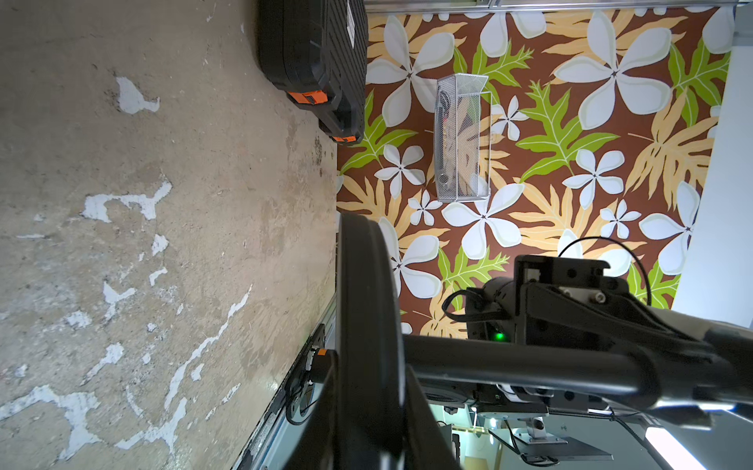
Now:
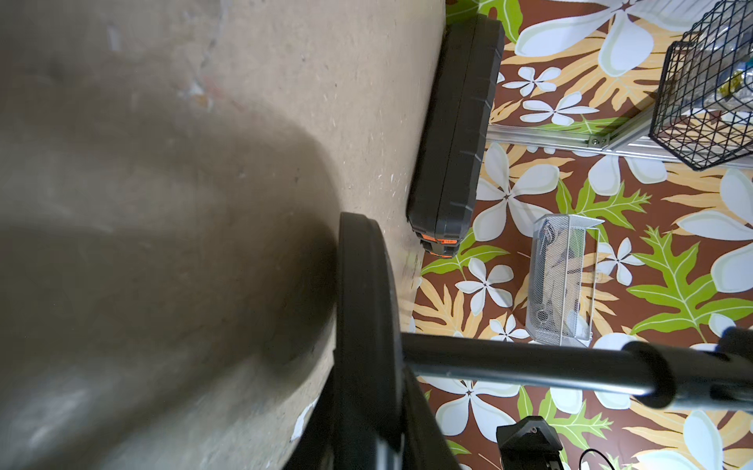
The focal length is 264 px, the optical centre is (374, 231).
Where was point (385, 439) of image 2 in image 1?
moved
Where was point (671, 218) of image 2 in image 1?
[549, 70]
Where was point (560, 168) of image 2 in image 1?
[455, 35]
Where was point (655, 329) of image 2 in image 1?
[538, 173]
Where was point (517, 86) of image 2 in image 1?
out of view
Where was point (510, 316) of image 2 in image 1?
[424, 192]
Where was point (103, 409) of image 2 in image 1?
out of view
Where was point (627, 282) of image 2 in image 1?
[516, 137]
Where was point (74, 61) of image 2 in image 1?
out of view
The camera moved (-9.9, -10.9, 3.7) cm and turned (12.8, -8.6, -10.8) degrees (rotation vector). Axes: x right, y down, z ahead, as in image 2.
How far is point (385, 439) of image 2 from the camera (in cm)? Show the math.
Same point in image 1: it moved, so can't triangulate
Depth by eye ≈ 6.1 cm
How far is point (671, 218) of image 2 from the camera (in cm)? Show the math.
Same point in image 1: (549, 70)
Lens distortion: small, but non-square pixels can throw off triangulation
Depth by eye ≈ 61.6 cm
